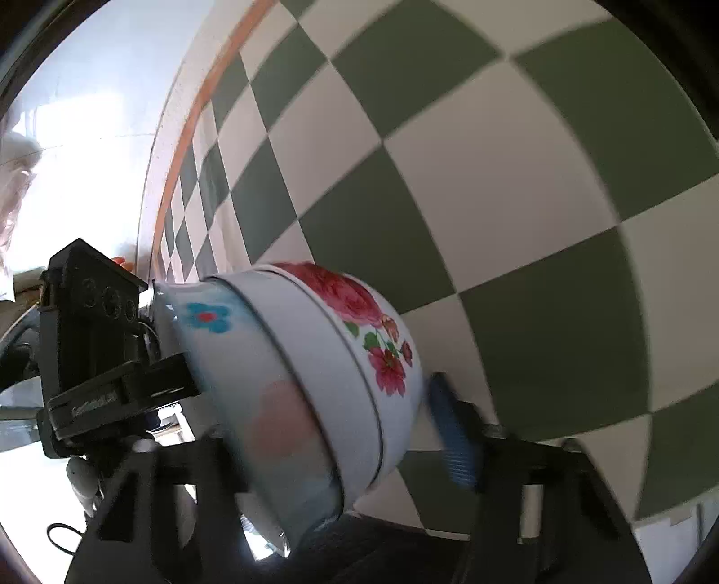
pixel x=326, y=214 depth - 14.2 cm
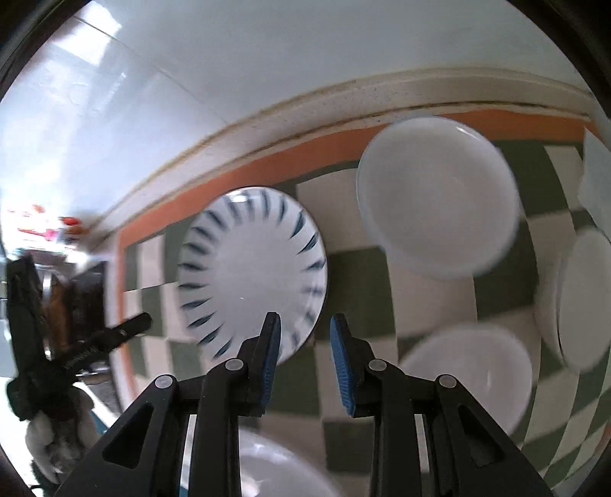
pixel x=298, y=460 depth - 16.4 cm
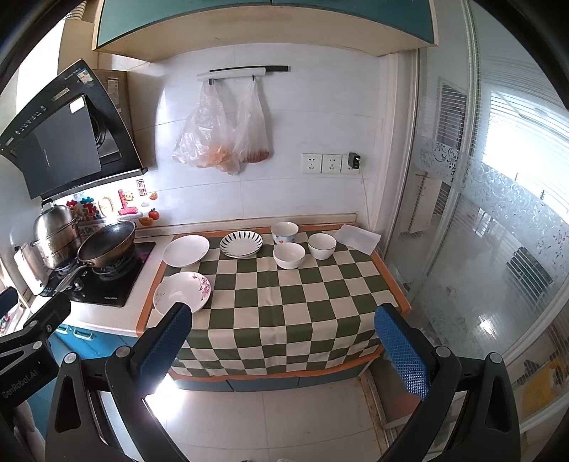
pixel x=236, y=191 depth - 92.2 cm
